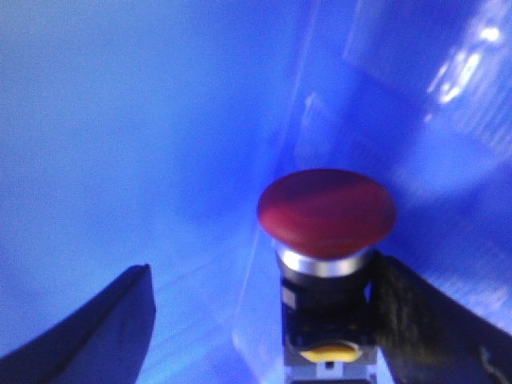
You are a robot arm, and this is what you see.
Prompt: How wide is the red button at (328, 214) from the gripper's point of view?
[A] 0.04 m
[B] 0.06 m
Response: [A] 0.04 m

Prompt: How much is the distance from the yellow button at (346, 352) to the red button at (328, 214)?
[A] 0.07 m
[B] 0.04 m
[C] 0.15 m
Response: [B] 0.04 m

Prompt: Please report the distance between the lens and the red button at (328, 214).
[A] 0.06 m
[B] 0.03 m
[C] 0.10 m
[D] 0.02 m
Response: [C] 0.10 m

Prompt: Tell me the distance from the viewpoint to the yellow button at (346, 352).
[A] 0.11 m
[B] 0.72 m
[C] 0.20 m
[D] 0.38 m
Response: [A] 0.11 m

